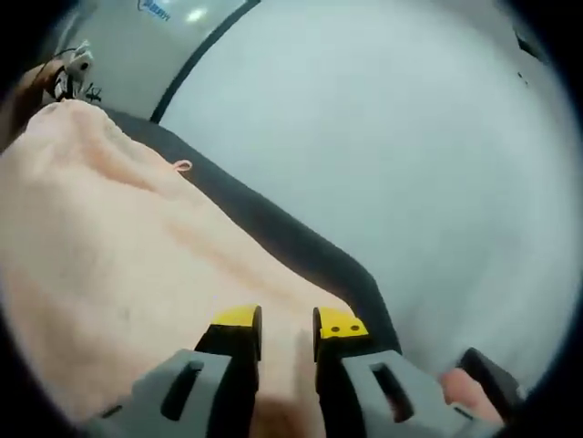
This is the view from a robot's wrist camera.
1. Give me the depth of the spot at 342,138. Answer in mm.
I'd say 546 millimetres.
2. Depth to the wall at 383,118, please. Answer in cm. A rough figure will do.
Somewhere near 50 centimetres.
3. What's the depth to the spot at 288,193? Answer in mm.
603 millimetres, roughly.
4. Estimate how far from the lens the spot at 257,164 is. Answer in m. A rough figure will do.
Approximately 0.63 metres.
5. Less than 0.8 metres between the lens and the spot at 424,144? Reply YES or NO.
YES.
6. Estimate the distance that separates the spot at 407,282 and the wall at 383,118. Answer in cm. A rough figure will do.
About 52 centimetres.
